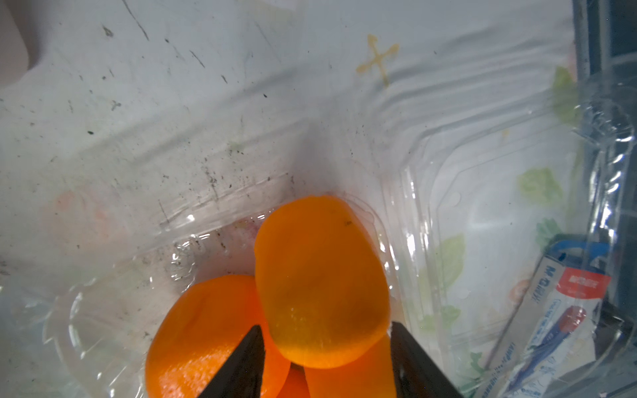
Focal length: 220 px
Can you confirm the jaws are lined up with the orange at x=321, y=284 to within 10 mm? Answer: No.
